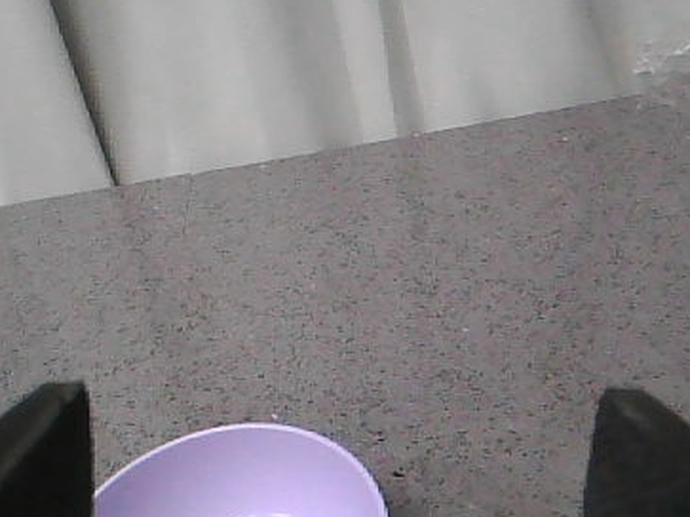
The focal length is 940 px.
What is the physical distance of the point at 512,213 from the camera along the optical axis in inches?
25.41

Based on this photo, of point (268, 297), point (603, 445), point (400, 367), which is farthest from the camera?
point (268, 297)

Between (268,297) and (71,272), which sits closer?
(268,297)

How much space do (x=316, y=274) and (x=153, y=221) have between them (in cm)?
16.2

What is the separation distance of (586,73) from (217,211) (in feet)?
1.04

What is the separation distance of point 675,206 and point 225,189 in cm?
33.3

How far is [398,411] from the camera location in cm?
49.8

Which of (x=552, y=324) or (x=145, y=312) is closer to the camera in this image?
(x=552, y=324)

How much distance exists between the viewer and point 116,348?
58.2cm

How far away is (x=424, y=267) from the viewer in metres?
0.61

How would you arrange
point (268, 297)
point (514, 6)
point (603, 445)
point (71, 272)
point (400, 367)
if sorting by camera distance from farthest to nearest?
point (514, 6), point (71, 272), point (268, 297), point (400, 367), point (603, 445)

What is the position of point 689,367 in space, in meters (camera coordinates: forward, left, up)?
(0.493, -0.177, -0.056)

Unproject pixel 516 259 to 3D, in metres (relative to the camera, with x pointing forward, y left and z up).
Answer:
(0.599, -0.108, -0.001)

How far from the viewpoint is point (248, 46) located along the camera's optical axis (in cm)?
72.8

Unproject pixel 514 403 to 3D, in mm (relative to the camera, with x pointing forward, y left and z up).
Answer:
(490, -87, -75)

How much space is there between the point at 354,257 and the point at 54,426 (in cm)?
52.6

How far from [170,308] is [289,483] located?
226mm

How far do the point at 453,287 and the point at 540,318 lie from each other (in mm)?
61

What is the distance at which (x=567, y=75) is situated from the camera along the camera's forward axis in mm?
761

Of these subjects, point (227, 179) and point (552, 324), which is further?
point (227, 179)

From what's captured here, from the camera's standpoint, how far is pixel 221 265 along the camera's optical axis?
0.65m

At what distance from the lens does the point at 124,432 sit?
517mm

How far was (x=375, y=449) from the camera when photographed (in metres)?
0.48
